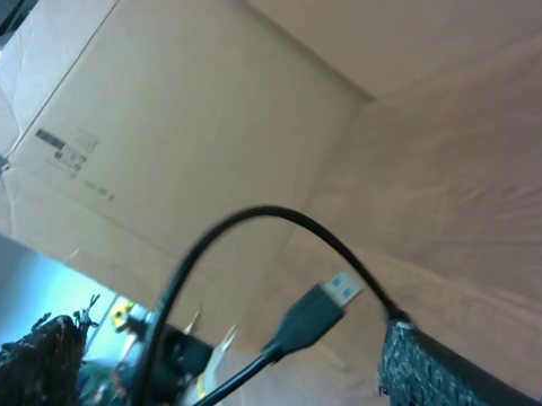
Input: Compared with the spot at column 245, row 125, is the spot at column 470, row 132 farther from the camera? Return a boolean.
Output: False
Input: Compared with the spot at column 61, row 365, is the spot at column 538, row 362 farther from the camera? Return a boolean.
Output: True
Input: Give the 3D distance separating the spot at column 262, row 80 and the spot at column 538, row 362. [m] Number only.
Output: 0.811
